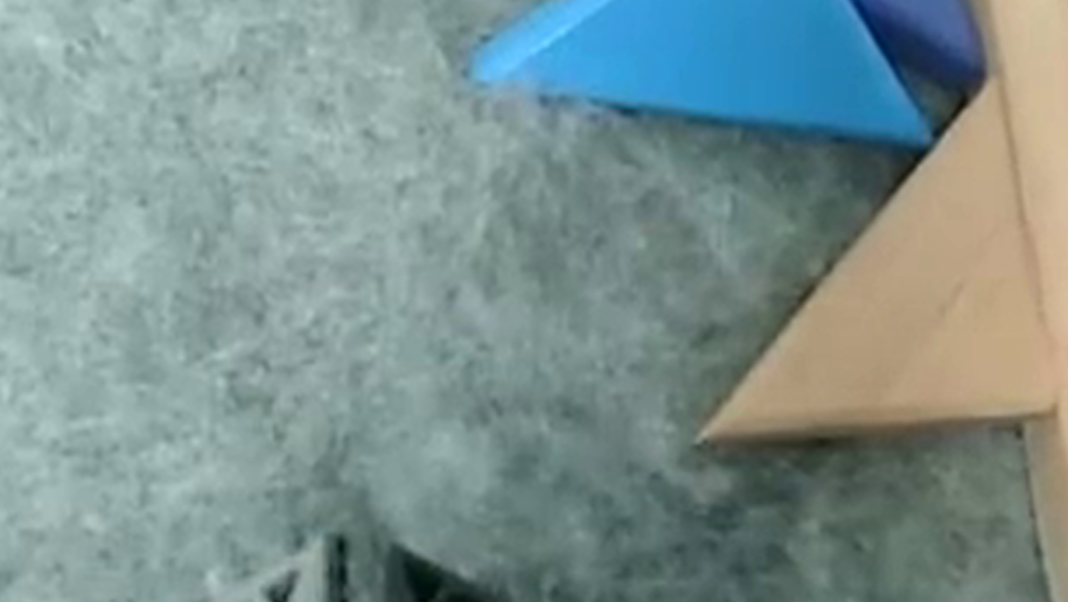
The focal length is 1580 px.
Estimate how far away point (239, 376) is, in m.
0.148
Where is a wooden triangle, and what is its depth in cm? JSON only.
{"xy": [898, 302], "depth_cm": 15.3}
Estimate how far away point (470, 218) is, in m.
0.153
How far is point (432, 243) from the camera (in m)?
0.152
